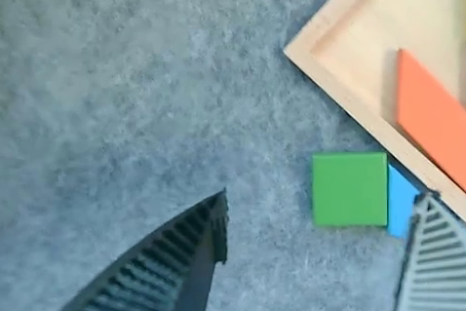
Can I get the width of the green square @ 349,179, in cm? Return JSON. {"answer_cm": 3}
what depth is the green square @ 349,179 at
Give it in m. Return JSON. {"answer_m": 0.21}
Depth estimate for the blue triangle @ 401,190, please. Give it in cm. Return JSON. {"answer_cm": 21}
